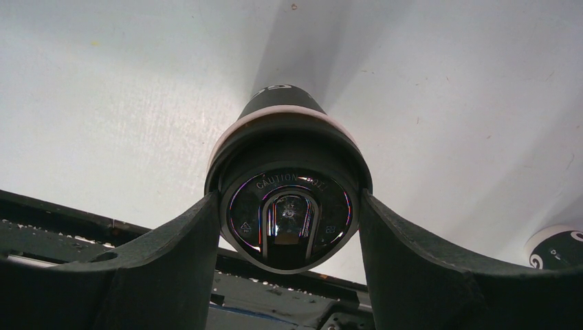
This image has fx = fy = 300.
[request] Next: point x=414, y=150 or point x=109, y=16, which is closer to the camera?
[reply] Point x=109, y=16.
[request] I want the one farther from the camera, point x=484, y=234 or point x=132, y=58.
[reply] Point x=484, y=234.
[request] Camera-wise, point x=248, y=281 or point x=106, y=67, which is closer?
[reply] Point x=106, y=67.
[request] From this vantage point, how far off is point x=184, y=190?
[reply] 0.289 meters.
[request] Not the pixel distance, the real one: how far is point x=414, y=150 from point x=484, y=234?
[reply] 0.155 meters.
